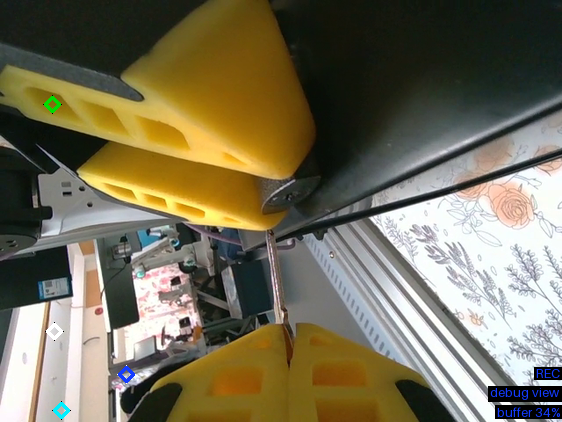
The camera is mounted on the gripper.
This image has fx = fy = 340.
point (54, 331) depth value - 465.6 cm
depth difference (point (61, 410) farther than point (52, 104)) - 396.1 cm
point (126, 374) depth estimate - 330.4 cm
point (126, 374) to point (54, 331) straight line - 211.8 cm
